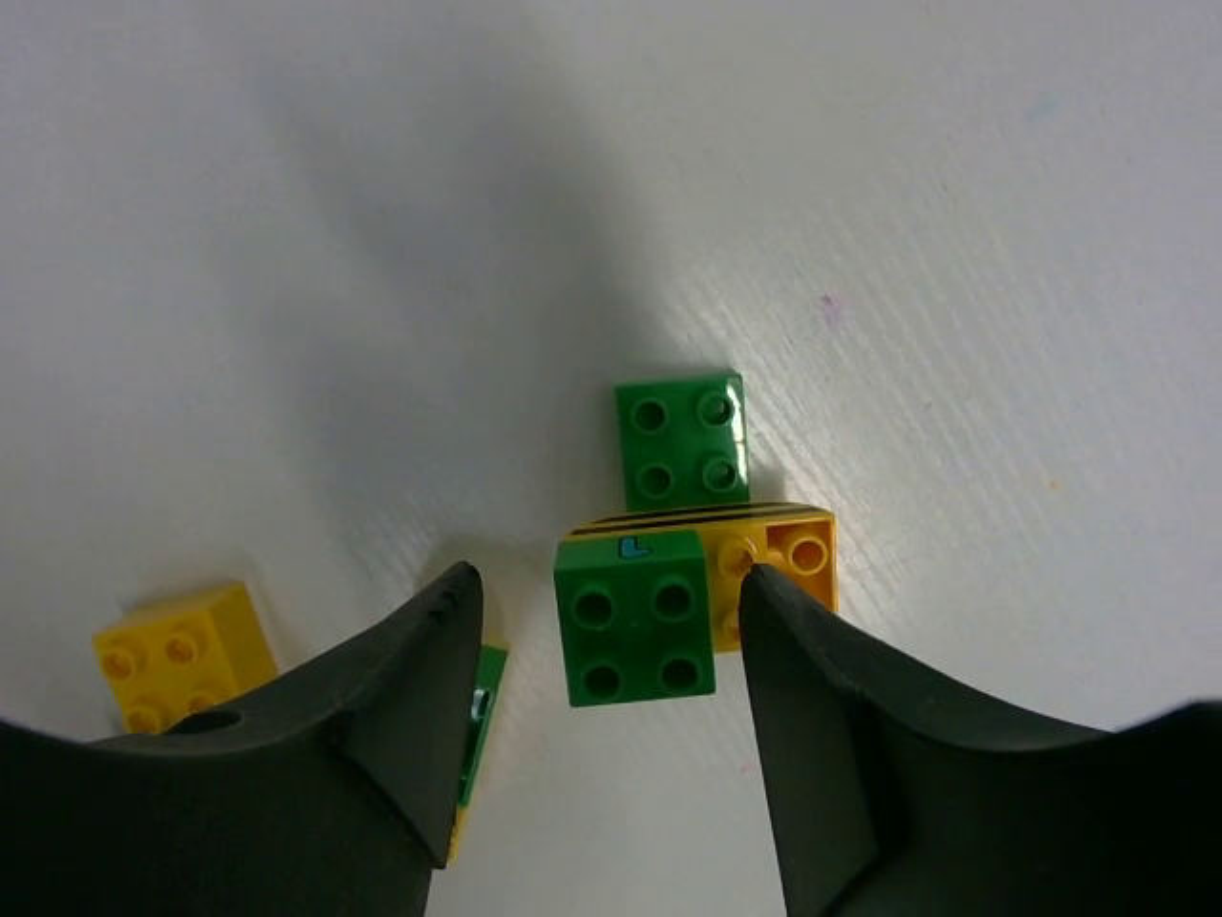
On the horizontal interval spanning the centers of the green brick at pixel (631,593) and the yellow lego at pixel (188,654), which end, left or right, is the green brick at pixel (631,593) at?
right
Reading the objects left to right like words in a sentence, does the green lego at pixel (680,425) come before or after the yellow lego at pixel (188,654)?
after
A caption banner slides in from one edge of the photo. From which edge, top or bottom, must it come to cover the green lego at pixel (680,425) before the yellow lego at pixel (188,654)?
top
